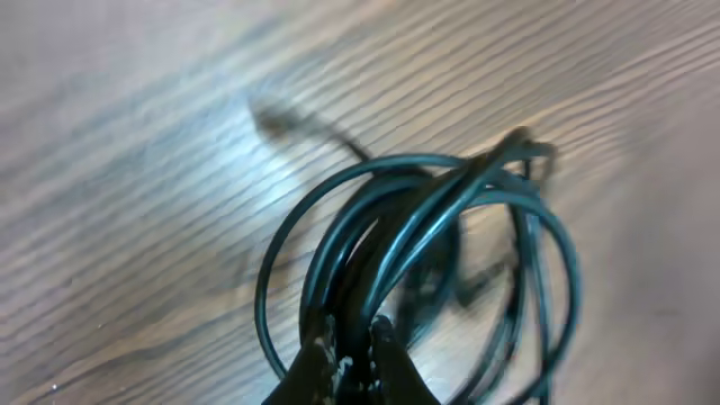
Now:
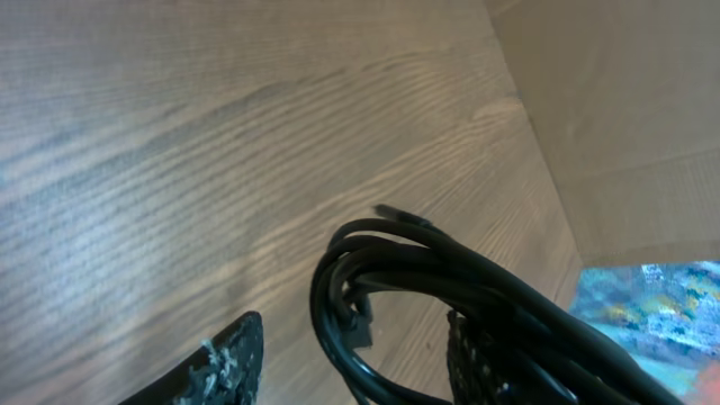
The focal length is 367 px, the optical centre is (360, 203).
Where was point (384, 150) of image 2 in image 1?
[620, 44]
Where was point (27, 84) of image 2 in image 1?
out of view
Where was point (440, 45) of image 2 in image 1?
out of view
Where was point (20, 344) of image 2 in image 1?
[240, 241]
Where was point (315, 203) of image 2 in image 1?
[527, 112]
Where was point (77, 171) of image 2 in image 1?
[278, 66]
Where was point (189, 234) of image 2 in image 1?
[386, 142]
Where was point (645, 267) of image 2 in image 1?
out of view
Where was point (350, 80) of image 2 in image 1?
out of view
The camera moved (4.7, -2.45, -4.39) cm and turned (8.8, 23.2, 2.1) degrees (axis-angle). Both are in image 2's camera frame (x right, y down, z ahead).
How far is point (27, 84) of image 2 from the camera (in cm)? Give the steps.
Match in image 1: out of view, so can't triangulate
Depth ~ 21.5 cm
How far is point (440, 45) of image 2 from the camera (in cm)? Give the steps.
Match in image 1: out of view, so can't triangulate
Depth ~ 58.2 cm
